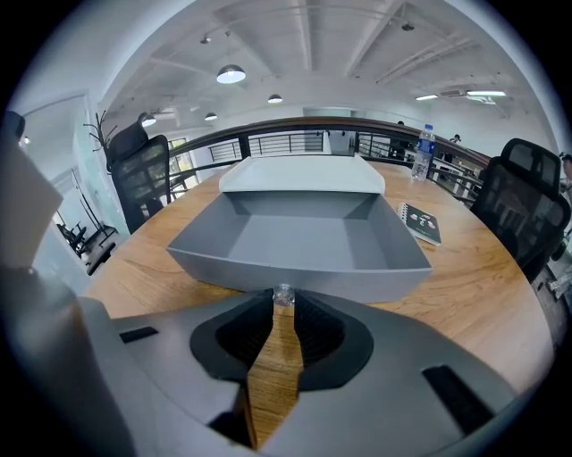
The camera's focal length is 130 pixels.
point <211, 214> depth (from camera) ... 6.7 inches
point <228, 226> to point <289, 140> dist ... 242.7 inches
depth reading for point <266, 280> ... 4.5 inches
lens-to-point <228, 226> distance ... 8.0 inches
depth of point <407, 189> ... 13.0 inches
